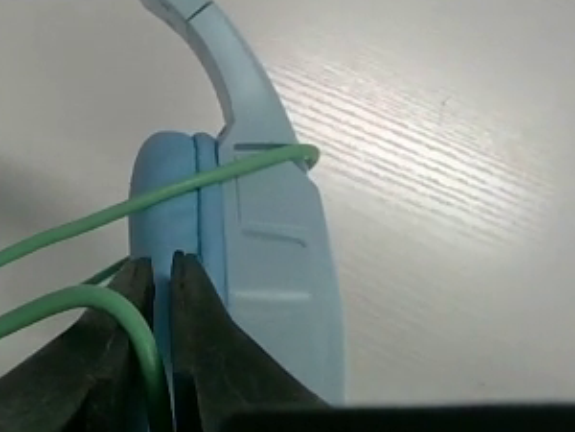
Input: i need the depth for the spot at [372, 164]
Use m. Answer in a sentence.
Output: In camera coordinates, the spot at [372, 164] has a depth of 0.401 m.
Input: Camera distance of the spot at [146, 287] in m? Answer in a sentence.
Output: The spot at [146, 287] appears at a camera distance of 0.124 m.
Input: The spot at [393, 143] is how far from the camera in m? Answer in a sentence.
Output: From the lens, the spot at [393, 143] is about 0.404 m away.
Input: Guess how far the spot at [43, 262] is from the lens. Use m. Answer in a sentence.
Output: The picture puts the spot at [43, 262] at a depth of 0.369 m.
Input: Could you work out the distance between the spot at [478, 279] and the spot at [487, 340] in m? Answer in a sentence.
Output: The spot at [478, 279] and the spot at [487, 340] sit about 0.031 m from each other.
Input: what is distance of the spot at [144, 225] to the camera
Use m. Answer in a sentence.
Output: The spot at [144, 225] has a depth from the camera of 0.179 m.
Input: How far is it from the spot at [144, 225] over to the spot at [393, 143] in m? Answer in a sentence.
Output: Between the spot at [144, 225] and the spot at [393, 143], the distance is 0.245 m.
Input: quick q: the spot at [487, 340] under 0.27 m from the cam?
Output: nope
